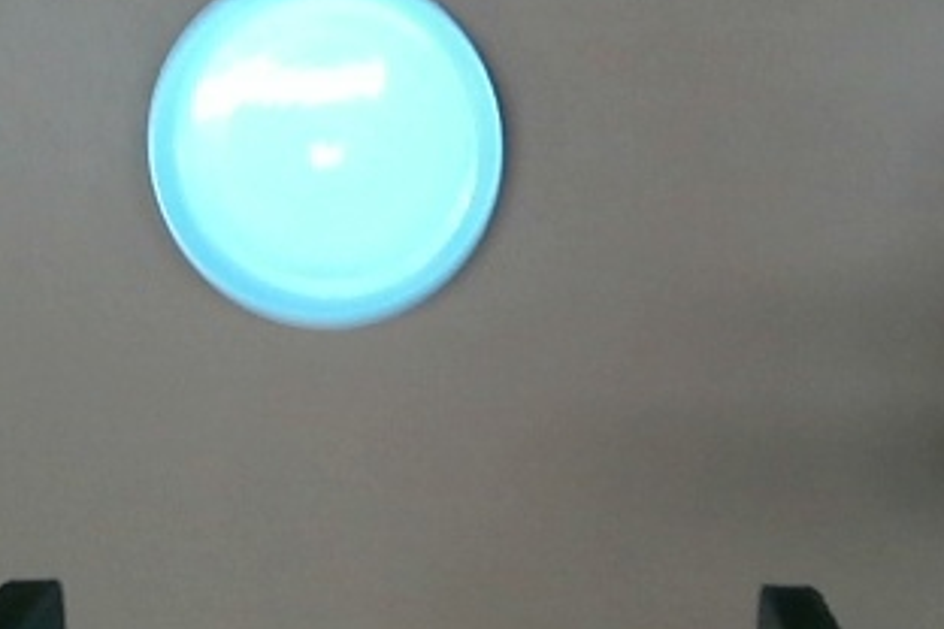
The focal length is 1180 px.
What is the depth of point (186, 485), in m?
0.64
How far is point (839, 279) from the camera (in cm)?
62.9
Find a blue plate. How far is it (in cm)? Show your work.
Position in the image: (325, 128)
Opposite edges: (149, 145), (500, 145)
Apparent span = 500 - 149 = 351 px
Actual span ≈ 18.5 cm
Depth = focal length × actual span / apparent span = 1180 × 18.5 / 351 = 62.2 cm
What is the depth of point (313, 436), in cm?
63.8
